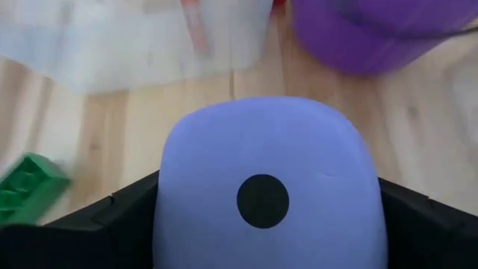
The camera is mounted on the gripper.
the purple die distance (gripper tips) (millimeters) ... 34
